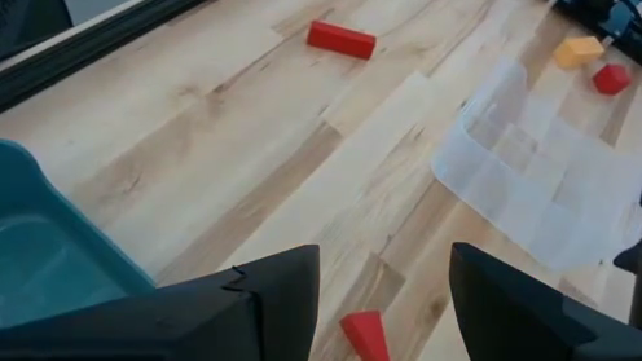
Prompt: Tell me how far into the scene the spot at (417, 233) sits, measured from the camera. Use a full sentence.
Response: The distance from the camera to the spot at (417, 233) is 398 mm.

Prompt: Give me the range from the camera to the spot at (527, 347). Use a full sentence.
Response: The spot at (527, 347) lies at roughly 65 mm from the camera.

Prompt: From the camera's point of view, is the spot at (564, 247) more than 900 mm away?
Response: No.

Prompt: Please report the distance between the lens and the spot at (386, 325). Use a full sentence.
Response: The estimated depth of the spot at (386, 325) from the camera is 348 mm.

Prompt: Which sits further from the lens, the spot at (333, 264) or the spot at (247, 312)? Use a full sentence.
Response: Between the spot at (247, 312) and the spot at (333, 264), the one lying at greater depth is the spot at (333, 264).

